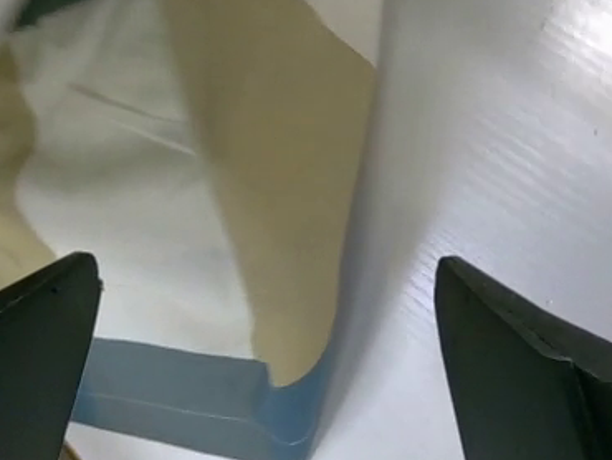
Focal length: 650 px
Is it the case that the spot at (382, 126) lies farther from the camera than the spot at (32, 81)?
No

Determine whether the spot at (372, 119) or the spot at (14, 308) is closer to the camera. Tell me briefly.
Looks like the spot at (14, 308).

What is the direct line distance between the spot at (382, 126) and the spot at (62, 340)? Roughly is fine. Tell me briefly.
approx 0.16 meters

